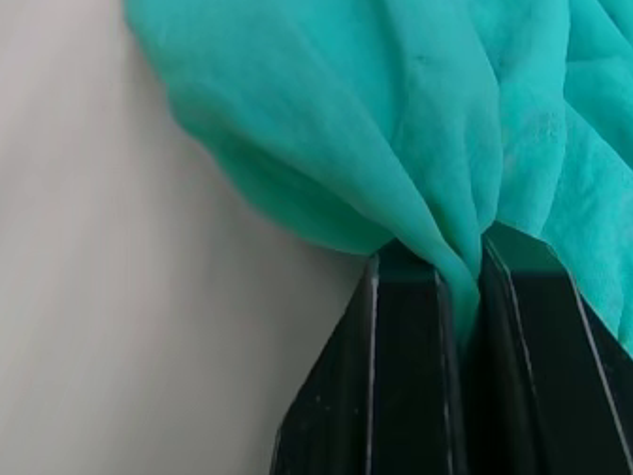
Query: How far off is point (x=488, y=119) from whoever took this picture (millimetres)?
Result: 89 mm.
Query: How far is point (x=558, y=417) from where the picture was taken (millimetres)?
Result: 61 mm.
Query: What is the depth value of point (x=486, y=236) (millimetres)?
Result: 82 mm.
